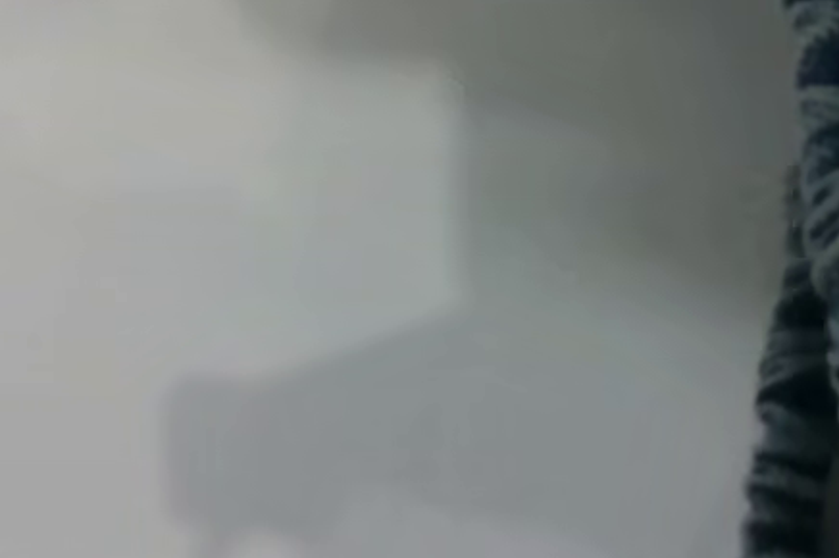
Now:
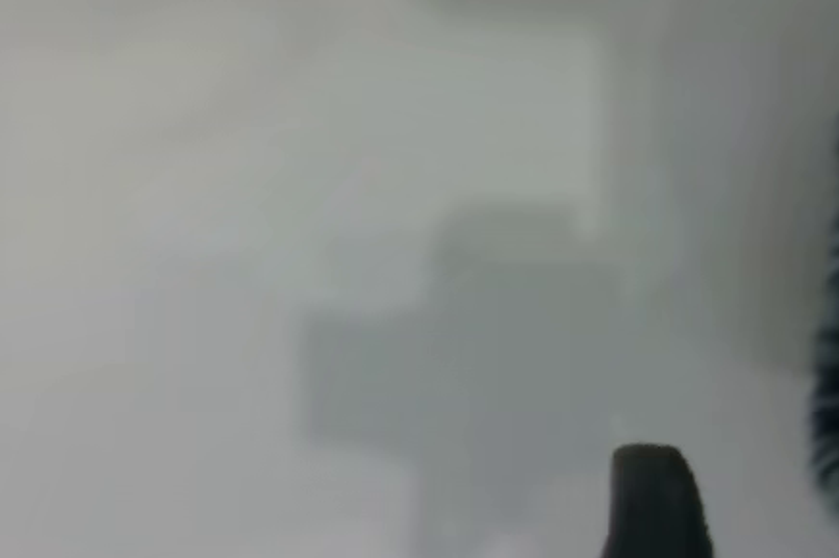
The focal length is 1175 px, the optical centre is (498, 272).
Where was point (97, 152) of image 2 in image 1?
out of view
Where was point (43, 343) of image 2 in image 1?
out of view
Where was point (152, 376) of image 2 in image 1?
out of view
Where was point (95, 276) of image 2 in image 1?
out of view
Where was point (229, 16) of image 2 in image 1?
out of view
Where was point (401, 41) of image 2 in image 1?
out of view
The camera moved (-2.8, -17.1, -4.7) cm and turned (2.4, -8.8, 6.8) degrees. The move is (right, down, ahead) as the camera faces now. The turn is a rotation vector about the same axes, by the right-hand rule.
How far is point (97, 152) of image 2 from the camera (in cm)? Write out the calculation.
In image 1: out of view, so can't triangulate
Estimated depth ≈ 21.1 cm
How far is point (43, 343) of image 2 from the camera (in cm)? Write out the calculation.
In image 1: out of view, so can't triangulate
Estimated depth ≈ 21.5 cm
